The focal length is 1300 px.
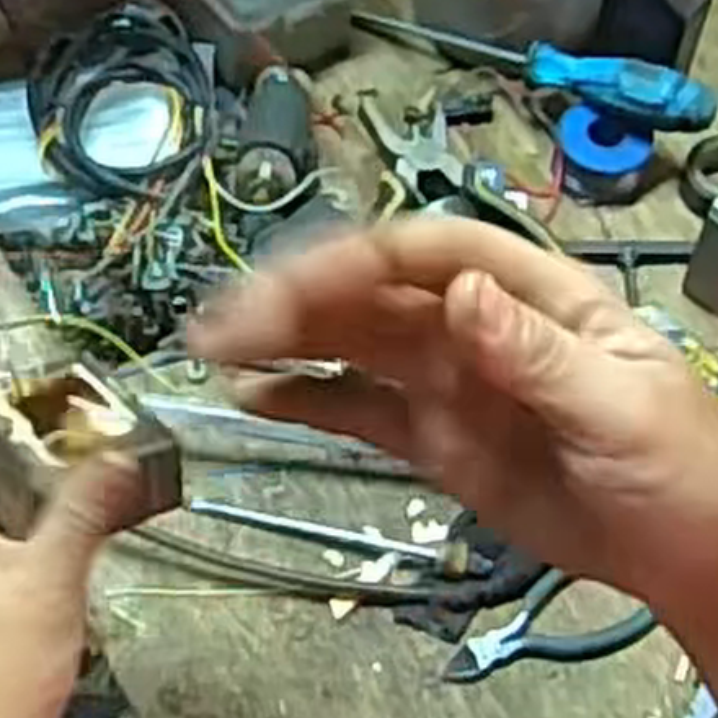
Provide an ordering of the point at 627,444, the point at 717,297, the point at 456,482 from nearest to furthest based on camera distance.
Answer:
the point at 627,444 < the point at 456,482 < the point at 717,297

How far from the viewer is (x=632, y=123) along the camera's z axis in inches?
29.28

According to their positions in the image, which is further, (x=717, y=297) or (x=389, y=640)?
(x=717, y=297)

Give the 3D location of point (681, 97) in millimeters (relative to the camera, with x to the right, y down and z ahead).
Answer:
(177, -143, 727)

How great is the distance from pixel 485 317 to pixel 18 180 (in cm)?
47.3

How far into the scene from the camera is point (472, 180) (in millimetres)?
729

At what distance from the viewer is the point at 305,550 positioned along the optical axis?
2.105 feet

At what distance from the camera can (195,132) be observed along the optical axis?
697 millimetres

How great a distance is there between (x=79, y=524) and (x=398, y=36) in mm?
501

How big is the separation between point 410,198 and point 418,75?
13.6 cm

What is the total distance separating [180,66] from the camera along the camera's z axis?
72.2 centimetres

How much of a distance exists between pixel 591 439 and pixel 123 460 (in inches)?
6.80

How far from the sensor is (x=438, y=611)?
2.047ft

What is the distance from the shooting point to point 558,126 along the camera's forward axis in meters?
0.769

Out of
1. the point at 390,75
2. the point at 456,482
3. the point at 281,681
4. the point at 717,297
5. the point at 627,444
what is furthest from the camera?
the point at 390,75

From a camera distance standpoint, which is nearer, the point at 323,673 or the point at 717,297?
the point at 323,673

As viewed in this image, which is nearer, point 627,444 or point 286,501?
point 627,444

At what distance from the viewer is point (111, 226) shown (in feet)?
2.224

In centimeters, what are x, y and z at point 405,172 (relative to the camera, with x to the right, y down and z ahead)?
(2.6, -10.2, 72.7)

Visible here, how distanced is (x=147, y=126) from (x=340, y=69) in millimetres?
153

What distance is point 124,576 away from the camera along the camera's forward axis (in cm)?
63.3

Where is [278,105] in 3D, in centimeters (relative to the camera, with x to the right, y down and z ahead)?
(-4.4, -13.8, 72.9)

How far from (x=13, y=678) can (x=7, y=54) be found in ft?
1.548
